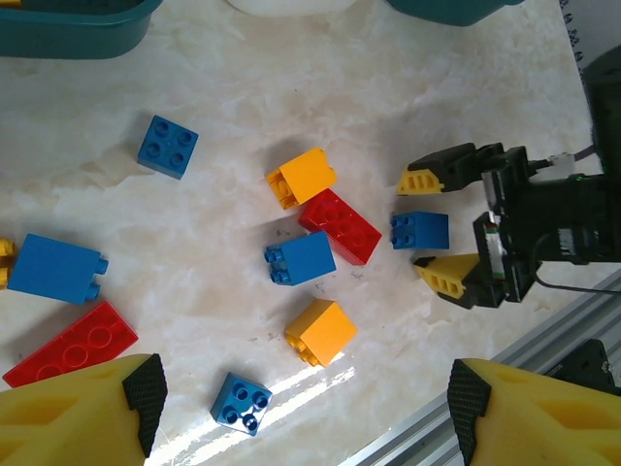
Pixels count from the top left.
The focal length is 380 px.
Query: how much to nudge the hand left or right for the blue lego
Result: Right by 10cm
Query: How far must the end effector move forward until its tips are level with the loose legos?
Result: 17cm
